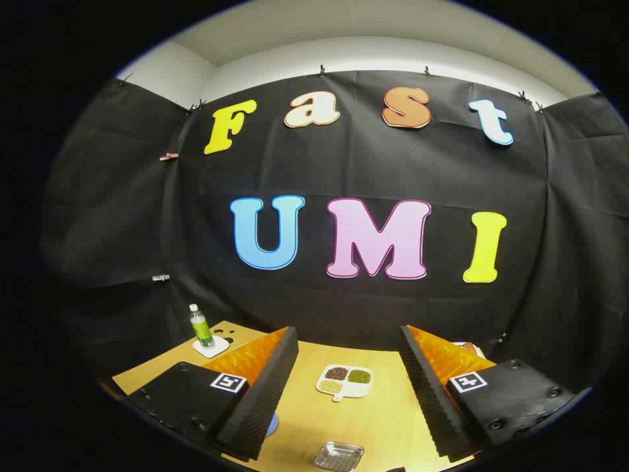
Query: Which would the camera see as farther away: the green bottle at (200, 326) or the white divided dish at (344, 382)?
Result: the green bottle
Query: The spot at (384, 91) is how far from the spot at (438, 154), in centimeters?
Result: 37.6 centimeters
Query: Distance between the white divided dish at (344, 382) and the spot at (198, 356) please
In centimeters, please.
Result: 56.0 centimeters
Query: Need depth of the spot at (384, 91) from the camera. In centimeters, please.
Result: 64.0 centimeters
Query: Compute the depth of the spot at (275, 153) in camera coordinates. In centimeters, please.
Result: 79.6 centimeters
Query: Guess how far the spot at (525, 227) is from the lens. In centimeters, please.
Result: 53.4 centimeters
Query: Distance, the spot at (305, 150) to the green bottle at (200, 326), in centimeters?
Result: 85.4 centimeters
